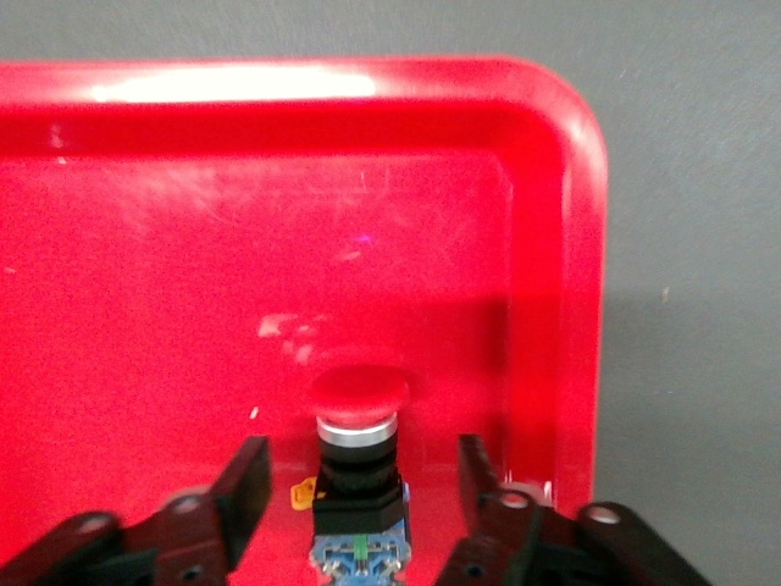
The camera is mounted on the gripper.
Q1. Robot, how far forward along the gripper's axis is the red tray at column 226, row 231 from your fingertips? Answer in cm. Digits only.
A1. 1.9

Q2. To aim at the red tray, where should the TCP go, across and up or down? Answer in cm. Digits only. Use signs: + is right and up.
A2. -5.2, +8.6

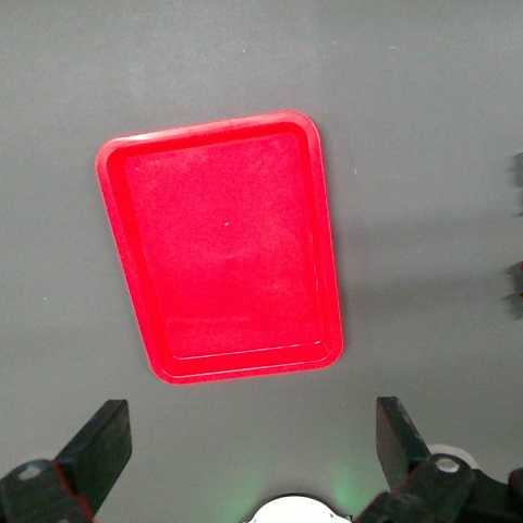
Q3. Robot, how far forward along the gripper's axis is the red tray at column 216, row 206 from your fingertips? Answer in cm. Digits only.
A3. 37.8

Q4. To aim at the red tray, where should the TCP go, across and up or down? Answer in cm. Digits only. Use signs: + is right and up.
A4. -7.2, +10.5

